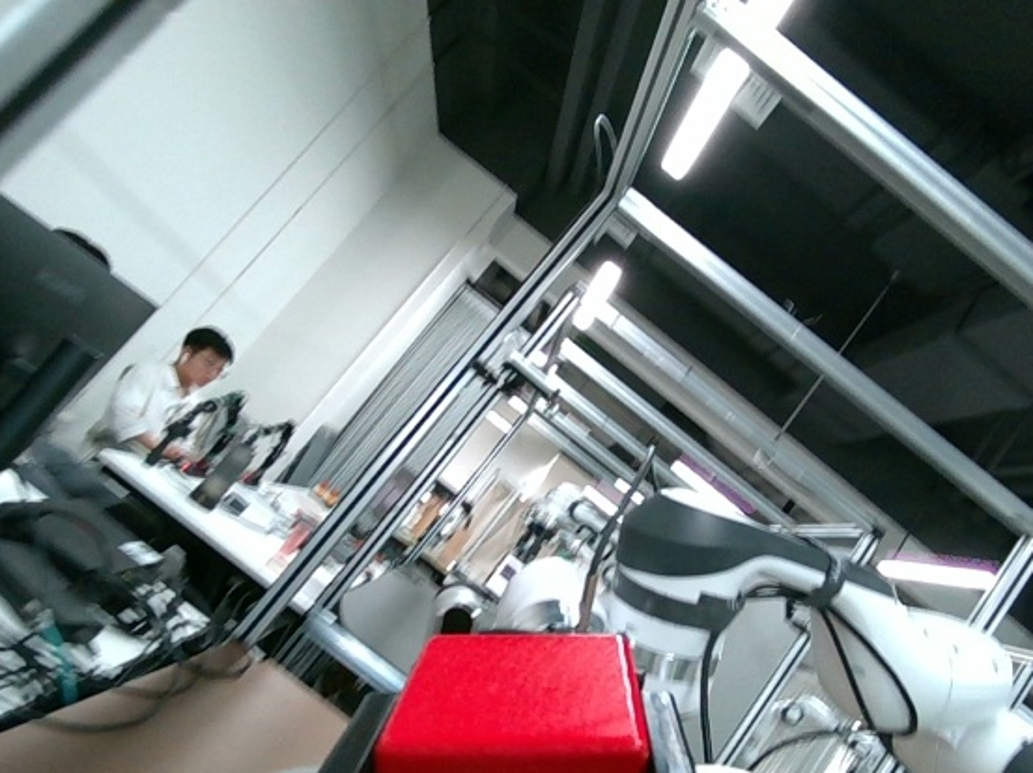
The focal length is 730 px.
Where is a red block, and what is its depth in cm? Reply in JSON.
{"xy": [512, 745], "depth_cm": 12.6}
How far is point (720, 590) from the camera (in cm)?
50.9
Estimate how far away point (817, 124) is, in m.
0.94
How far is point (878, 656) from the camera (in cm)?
54.4
